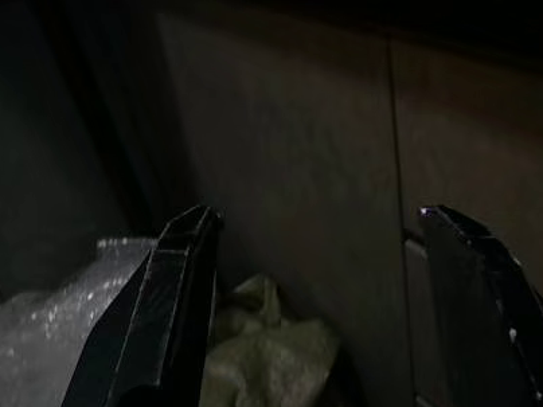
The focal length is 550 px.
Give the depth of the point at (359, 132) relative to the camera.
Around 16.4 in.
Give the depth of the point at (54, 359) relative to the camera.
Around 24.4 in.
Give the depth of the point at (129, 214) relative to the camera.
Around 30.3 in.
